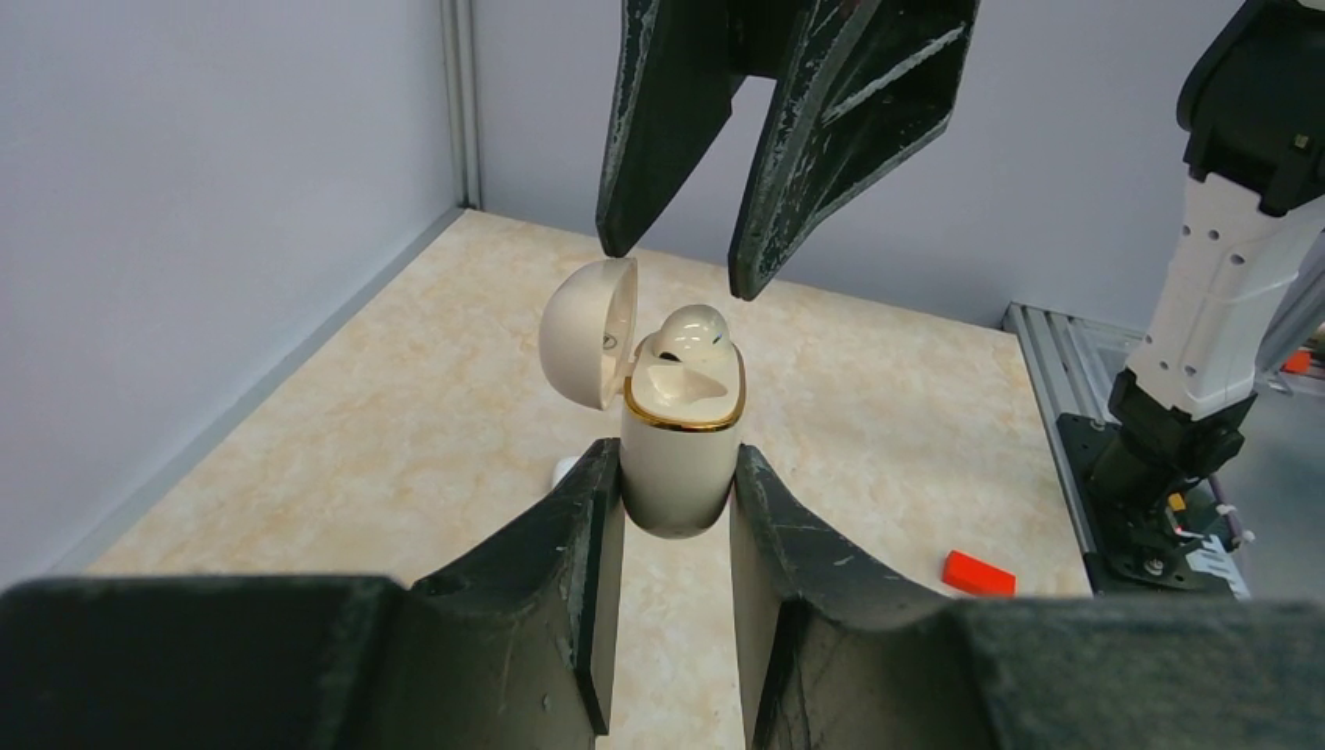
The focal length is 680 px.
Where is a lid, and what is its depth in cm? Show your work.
Location: (586, 328)
Opposite edges: (579, 401), (593, 263)
Size in pixels = √((593 − 579)² + (401 − 263)²) = 139 px
Real size ≈ 2.6 cm
Distance from the camera = focal length × real size ÷ size in pixels = 680 × 2.6 ÷ 139 = 12.7 cm
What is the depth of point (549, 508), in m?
0.104
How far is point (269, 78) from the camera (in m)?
0.550
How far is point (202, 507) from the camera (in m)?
0.490
